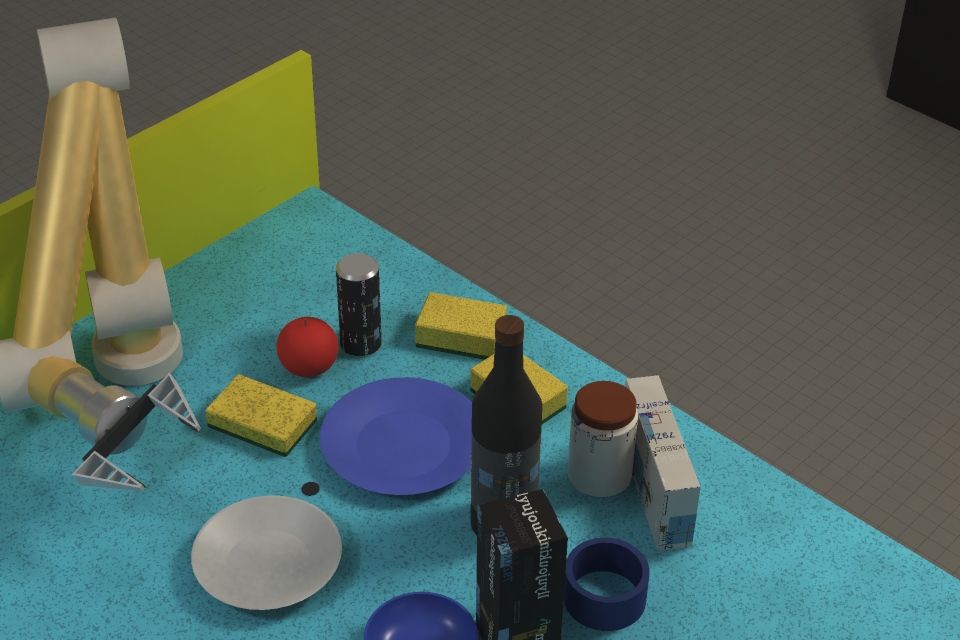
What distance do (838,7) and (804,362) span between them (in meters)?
1.43

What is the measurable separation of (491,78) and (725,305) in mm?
988

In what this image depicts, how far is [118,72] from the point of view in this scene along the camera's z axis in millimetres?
1907

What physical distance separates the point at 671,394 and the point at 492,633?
1583mm

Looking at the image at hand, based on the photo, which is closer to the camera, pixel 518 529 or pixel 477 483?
pixel 518 529

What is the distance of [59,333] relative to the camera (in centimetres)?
192.3

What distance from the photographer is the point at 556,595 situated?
1.68 m

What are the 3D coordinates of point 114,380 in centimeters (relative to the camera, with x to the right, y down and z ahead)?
(-45.5, 7.5, 204.8)

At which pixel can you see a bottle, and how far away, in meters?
[505, 424], 1.737 meters

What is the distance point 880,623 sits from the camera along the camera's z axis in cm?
178.5

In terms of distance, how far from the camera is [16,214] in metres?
1.98

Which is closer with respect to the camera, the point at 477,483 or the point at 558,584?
the point at 558,584

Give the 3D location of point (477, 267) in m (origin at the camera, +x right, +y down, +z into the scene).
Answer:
(-0.005, -0.113, 3.529)

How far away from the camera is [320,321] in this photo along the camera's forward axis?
204.9 cm

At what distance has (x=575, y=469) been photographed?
1904 mm

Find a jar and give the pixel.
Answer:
(602,439)

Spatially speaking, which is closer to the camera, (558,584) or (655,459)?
(558,584)

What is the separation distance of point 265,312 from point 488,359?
1.055ft

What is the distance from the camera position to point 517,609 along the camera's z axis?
1668 mm
